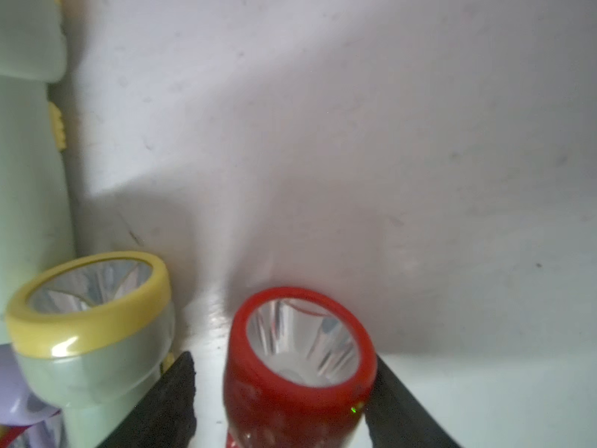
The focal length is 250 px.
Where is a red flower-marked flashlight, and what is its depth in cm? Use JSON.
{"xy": [304, 395], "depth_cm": 6.1}
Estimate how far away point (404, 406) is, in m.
0.068
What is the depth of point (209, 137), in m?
0.090
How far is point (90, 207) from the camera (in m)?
0.106
